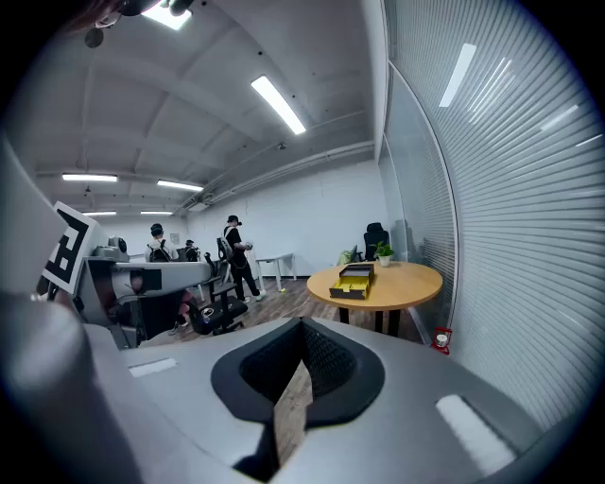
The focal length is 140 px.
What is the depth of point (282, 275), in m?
4.011
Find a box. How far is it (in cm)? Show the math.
Location: (355, 280)
Opposite edges: (337, 281), (371, 281)
Span in the image = 371 - 337 = 34 px
True span: about 22.3 cm
Depth = focal length * true span / span in the image = 140 * 22.3 / 34 = 91.8 cm
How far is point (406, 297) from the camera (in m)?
0.595
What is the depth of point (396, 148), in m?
1.315
